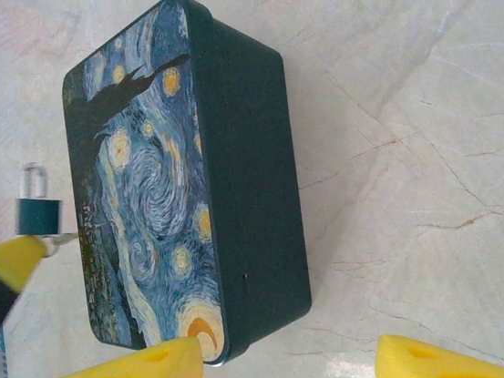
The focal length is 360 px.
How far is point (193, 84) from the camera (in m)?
0.158
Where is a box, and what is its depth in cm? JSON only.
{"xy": [178, 125], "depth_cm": 16.5}
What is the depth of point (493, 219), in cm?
16.1
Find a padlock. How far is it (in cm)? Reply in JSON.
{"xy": [37, 211], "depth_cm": 23.7}
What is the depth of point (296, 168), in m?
0.220
